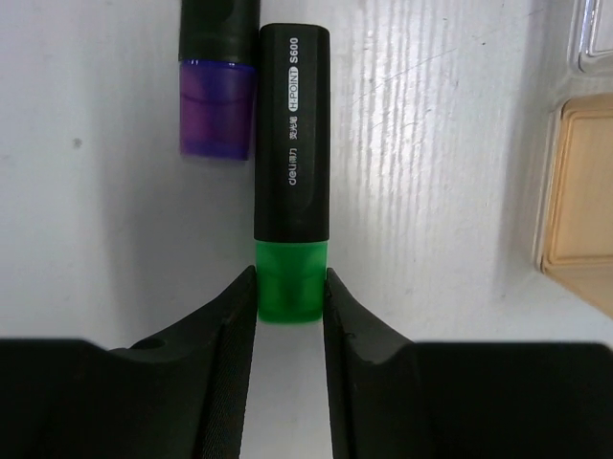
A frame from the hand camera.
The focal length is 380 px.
1. Using depth, how far is pixel (68,312) from pixel (473,44)?
197 millimeters
2. What's the z-distance of pixel (83,222) from the camera?
151 millimeters
3. Pixel (68,312) is how far from the camera?
162 millimeters
